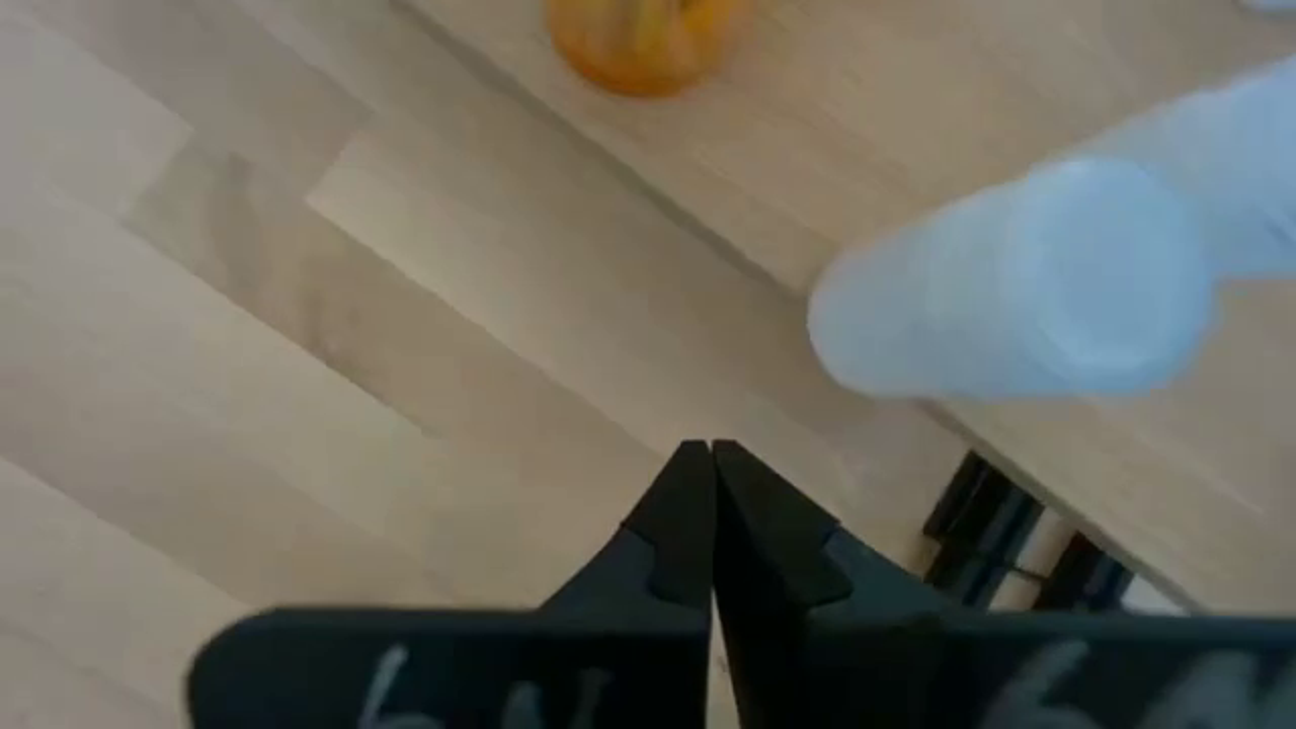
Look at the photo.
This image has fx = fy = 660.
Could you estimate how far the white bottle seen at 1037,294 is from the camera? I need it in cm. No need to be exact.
8
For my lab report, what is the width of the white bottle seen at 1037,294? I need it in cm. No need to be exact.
3
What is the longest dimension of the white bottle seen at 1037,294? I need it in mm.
62
